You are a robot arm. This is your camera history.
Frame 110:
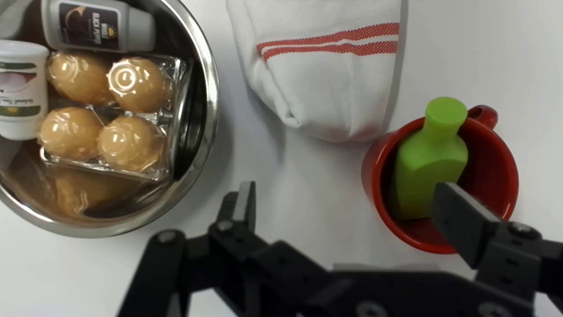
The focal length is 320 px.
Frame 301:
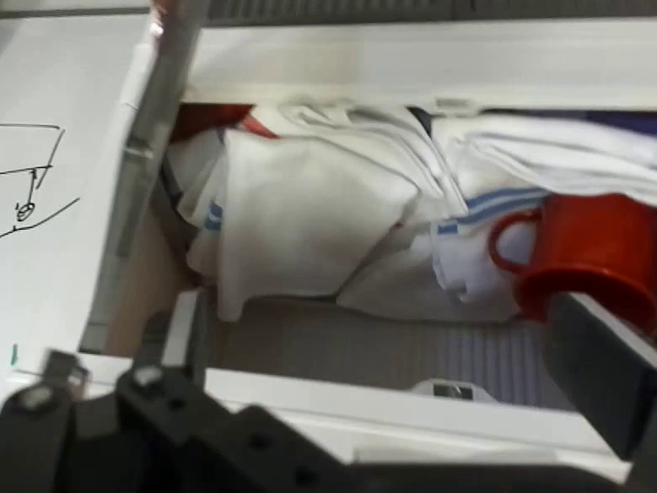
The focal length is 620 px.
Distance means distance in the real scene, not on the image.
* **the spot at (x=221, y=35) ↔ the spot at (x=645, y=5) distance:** 292mm
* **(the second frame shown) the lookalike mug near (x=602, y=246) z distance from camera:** 426mm
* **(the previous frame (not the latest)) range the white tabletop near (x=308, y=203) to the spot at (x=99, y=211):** 175mm
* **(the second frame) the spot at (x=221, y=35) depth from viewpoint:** 470mm
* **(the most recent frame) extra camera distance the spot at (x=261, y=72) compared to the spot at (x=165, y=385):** 332mm
